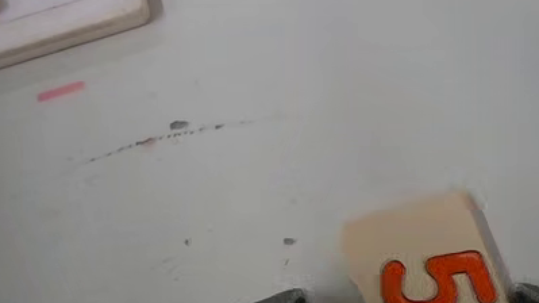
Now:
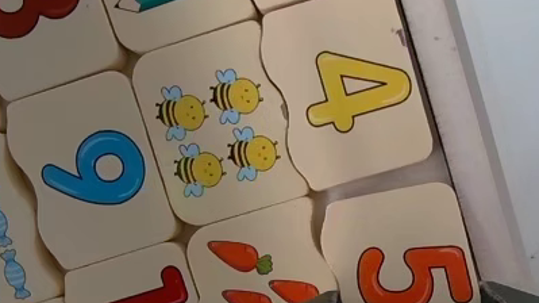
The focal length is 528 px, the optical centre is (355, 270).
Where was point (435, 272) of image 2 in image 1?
moved
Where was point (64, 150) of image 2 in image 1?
out of view
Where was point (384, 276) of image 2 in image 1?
moved
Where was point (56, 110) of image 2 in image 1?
out of view
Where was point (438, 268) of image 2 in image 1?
moved
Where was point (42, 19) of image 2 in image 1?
out of view
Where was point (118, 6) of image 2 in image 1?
out of view
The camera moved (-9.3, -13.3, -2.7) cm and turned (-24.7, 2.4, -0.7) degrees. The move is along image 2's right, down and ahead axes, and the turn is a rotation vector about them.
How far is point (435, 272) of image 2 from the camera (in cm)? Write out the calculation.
In image 1: it moved, so can't triangulate
Estimated depth ~ 9.9 cm
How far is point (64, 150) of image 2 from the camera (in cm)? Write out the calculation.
In image 1: out of view, so can't triangulate
Estimated depth ~ 10.6 cm
